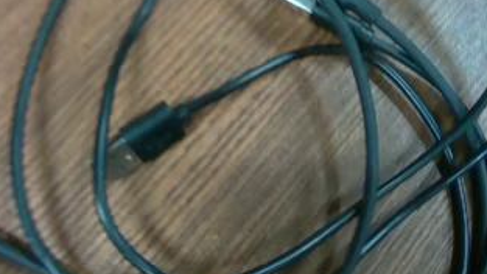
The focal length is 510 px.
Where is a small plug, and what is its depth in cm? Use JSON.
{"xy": [150, 136], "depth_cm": 15.1}
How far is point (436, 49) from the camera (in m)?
0.183
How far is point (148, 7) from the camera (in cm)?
16.9
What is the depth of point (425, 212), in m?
0.169
